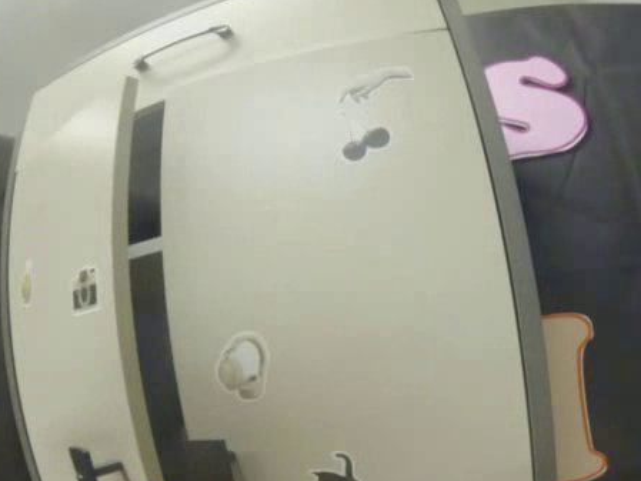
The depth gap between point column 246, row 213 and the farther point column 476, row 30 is 15.5 inches.
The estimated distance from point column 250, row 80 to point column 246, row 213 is 5.6 inches.
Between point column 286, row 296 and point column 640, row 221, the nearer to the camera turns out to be point column 286, row 296.
